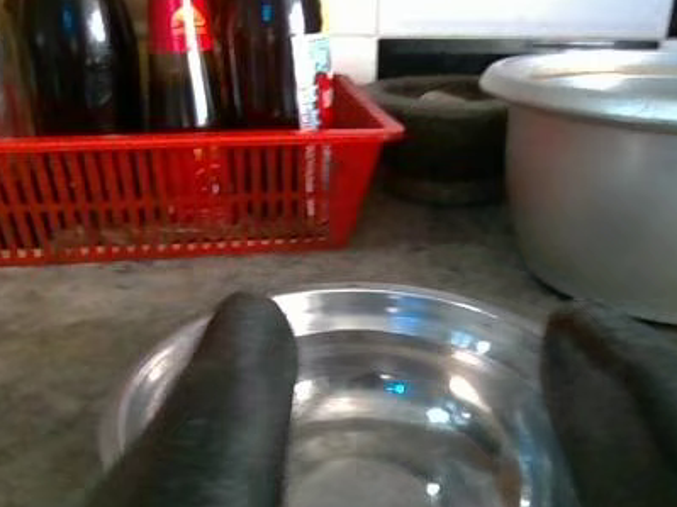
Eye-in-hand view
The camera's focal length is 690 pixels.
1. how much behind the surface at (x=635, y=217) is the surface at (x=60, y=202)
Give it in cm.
Approximately 7.4 centimeters.
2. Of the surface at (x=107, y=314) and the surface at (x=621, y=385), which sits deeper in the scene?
The surface at (x=107, y=314).
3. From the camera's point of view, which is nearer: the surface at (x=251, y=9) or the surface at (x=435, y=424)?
The surface at (x=435, y=424).
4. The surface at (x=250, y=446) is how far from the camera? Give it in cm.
Approximately 6.7 centimeters.
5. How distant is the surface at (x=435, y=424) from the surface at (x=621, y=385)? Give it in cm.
Approximately 18.5 centimeters.
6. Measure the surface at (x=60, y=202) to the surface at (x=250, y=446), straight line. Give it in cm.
Approximately 37.6 centimeters.
